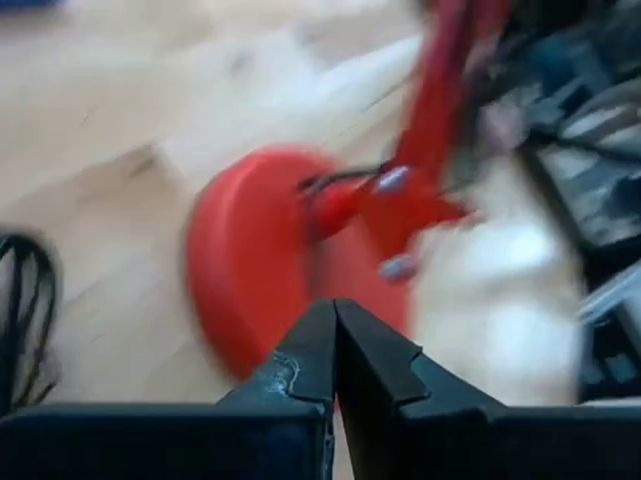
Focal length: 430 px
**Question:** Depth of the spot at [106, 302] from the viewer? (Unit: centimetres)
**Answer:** 17.4

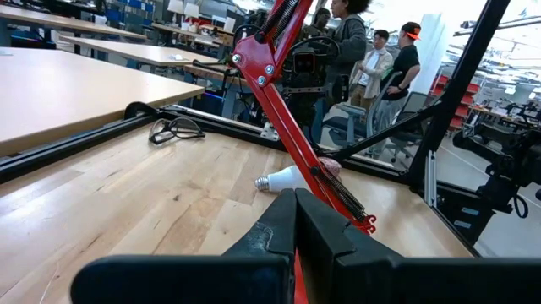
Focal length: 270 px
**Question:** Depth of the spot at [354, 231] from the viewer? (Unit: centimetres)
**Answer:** 6.9

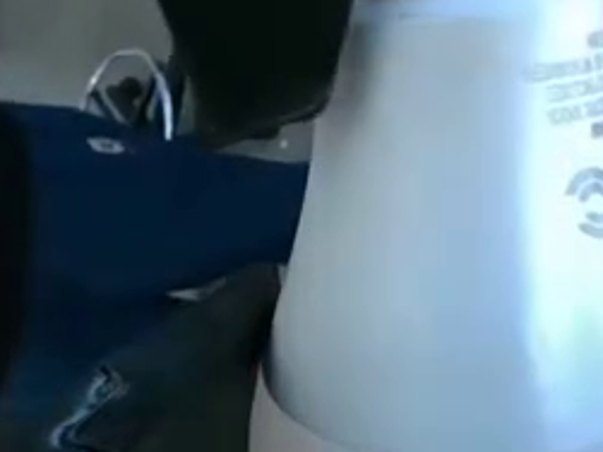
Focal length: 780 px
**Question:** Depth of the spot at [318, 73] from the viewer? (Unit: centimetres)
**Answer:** 7.2

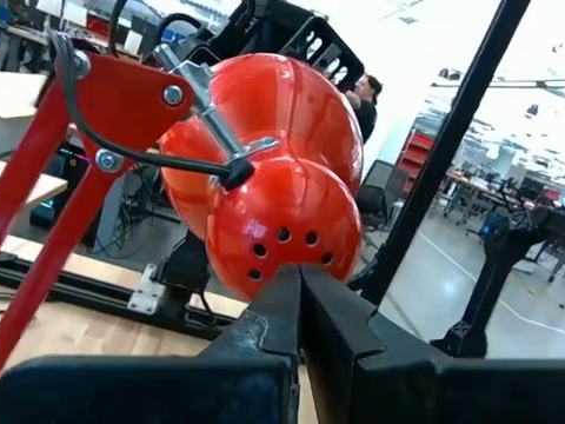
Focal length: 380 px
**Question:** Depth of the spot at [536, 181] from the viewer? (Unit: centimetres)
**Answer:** 459.3

